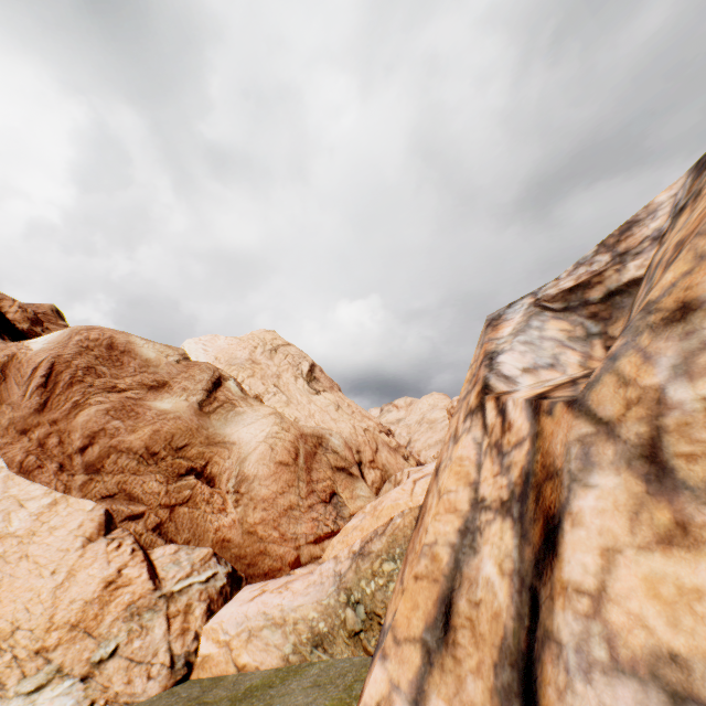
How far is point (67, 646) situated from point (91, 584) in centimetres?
162

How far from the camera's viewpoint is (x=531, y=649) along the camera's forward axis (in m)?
2.13

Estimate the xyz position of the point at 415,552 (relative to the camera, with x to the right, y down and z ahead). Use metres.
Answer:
(0.77, 2.47, 4.37)

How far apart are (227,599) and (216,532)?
2.42 m

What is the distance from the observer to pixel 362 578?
10.3 m

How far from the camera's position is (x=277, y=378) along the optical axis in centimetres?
2562

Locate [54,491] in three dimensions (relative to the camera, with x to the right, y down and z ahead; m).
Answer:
(-11.39, 5.29, 13.48)

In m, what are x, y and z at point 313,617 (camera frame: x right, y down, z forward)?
(-1.16, 7.80, 10.42)

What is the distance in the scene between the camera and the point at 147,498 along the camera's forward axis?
13.9 metres

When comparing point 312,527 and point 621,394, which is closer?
point 621,394

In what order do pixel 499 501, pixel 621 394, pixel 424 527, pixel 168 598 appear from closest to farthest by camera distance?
pixel 621 394, pixel 499 501, pixel 424 527, pixel 168 598

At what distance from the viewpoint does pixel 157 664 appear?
390 inches

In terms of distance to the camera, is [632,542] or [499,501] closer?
[632,542]

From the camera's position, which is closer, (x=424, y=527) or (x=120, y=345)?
(x=424, y=527)

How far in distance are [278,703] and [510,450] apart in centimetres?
878

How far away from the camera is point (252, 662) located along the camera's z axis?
33.3 feet

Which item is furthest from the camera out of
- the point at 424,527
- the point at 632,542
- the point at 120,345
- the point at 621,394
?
the point at 120,345

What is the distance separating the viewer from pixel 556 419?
2.56 meters

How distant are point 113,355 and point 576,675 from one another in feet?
65.0

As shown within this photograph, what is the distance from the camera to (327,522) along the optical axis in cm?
1600

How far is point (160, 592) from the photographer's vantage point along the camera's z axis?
37.2 feet

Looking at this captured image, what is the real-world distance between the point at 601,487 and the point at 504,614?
49.0 inches

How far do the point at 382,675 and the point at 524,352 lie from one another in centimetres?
390
